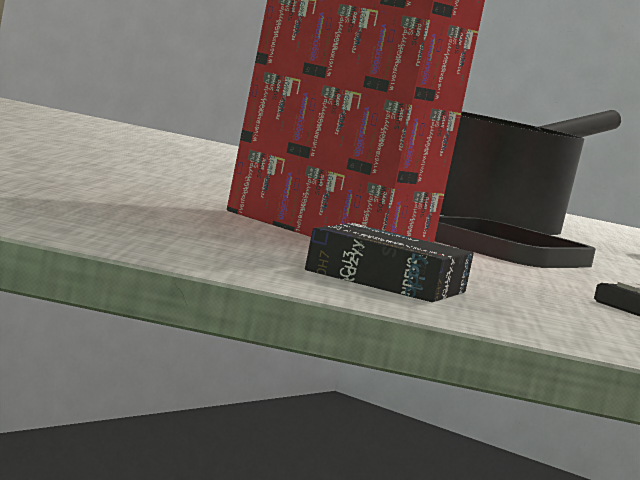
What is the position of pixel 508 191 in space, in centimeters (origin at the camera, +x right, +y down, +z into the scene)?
(17.6, -4.5, 150.8)

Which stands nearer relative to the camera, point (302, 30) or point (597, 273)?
point (302, 30)

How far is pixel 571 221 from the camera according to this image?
1747mm

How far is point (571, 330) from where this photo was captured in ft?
3.17

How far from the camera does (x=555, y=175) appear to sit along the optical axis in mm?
1526

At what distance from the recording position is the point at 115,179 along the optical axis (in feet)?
4.18

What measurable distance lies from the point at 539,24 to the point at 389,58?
3720mm

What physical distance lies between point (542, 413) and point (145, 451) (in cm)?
130.4

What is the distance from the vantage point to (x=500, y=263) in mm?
1234

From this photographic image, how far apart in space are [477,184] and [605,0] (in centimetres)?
326.5

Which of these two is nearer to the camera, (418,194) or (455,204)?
(418,194)

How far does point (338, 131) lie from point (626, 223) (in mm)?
3557

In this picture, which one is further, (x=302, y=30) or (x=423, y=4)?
(x=302, y=30)

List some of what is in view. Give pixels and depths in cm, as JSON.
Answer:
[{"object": "box", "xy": [389, 261], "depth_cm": 97.4}, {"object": "pot", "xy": [518, 169], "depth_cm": 150.6}]

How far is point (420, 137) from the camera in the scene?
112.1cm

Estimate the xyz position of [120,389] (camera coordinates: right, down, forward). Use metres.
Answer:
(-0.525, 0.394, 4.260)

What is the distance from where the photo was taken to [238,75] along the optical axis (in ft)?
14.30

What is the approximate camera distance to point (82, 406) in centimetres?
415.0
